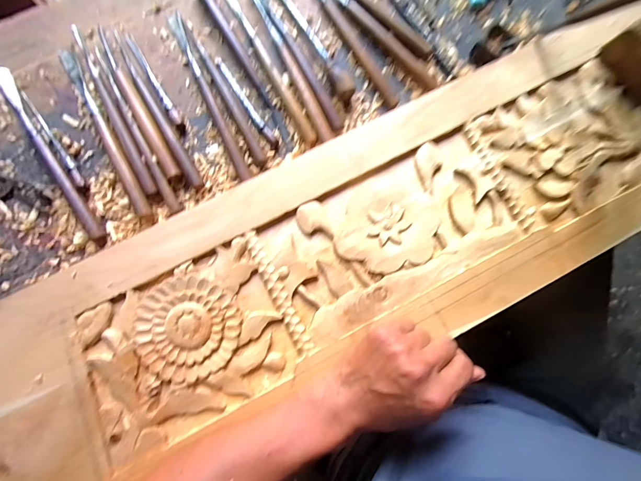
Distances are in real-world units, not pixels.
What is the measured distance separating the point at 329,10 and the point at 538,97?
0.293 m

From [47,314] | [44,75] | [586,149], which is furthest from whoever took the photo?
[44,75]

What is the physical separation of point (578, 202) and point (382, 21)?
1.106 ft

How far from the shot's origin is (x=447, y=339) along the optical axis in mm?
296

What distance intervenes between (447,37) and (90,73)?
0.483 m

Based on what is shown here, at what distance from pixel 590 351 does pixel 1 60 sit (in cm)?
91.8

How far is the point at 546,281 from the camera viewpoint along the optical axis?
13.73 inches

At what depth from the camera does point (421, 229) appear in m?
0.356

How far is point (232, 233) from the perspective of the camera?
1.136ft

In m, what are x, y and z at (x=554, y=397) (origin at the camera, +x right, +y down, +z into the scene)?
(0.341, 0.227, 0.460)

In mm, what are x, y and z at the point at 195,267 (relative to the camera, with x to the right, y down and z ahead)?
(-136, 29, 345)

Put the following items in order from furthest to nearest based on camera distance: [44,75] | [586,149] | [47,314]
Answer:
[44,75] > [586,149] > [47,314]

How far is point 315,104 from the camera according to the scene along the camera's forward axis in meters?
0.410

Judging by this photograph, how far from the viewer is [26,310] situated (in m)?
0.330

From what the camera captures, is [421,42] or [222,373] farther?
[421,42]

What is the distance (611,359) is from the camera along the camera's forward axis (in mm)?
884

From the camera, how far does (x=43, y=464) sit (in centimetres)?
31.1

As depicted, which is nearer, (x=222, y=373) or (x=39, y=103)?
(x=222, y=373)

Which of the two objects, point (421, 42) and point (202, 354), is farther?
point (421, 42)

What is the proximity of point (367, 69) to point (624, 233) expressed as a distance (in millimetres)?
364

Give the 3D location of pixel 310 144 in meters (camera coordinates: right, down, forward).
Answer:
(-0.013, -0.125, 0.411)

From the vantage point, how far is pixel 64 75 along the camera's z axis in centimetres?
41.7

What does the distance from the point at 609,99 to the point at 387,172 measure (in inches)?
11.34
